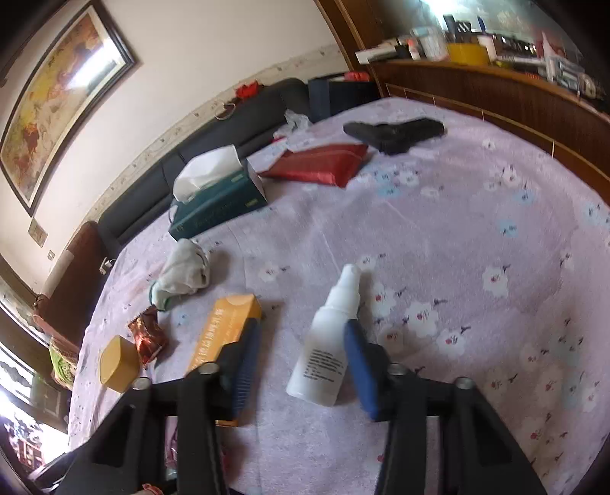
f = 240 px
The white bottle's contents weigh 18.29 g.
**Let me check the distance from the spot at <360, 285> to the white bottle at <328, 343>. I need it in centimetres. Round it. Answer in a sentence.**
The white bottle at <328, 343> lies at a distance from the spot at <360, 285> of about 6 cm.

**Let me know whether the white bottle at <328, 343> is farther from the camera than 25 cm. Return a boolean.**
false

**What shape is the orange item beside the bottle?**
A rectangular box

**What's the distance to the spot at <309, 384> from the camera position (centimetres)? Round it. Answer in a sentence.**
The depth at the spot at <309, 384> is 12 cm.

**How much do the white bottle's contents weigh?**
18.29 g

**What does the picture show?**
A robot gripper reaches toward a small white bottle on a bed with a floral sheet, with a tissue box, an orange box and other items scattered around.

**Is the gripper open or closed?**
The gripper is open.

